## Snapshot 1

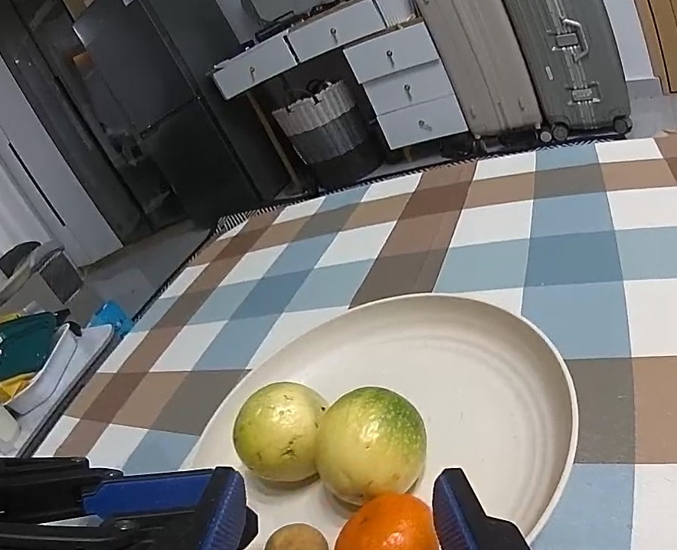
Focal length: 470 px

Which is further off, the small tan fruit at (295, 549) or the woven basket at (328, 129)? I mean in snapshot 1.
the woven basket
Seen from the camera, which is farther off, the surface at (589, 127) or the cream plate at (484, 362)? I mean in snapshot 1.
the surface at (589, 127)
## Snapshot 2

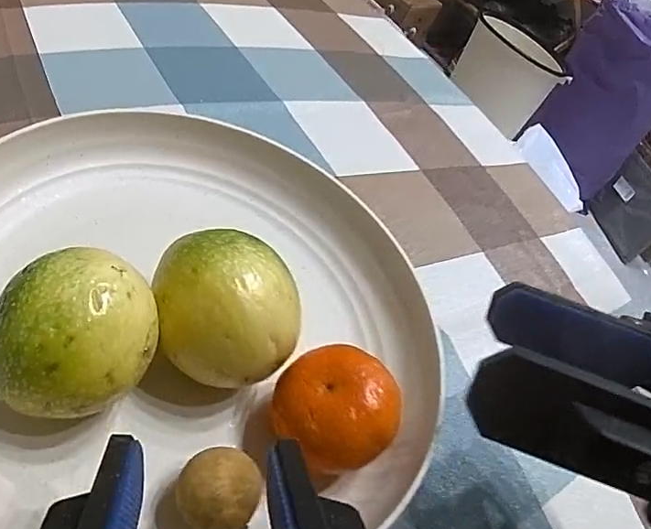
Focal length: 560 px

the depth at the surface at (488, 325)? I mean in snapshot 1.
239mm
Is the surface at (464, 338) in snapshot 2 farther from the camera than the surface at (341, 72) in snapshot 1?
no
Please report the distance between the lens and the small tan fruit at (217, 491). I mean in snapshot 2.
143mm
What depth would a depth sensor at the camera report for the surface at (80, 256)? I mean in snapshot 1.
3311mm
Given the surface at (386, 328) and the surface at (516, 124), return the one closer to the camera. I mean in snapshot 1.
the surface at (386, 328)
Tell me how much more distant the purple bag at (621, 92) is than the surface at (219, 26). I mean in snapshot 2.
788mm
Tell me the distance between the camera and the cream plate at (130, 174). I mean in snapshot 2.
225mm
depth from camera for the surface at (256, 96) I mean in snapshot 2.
319mm
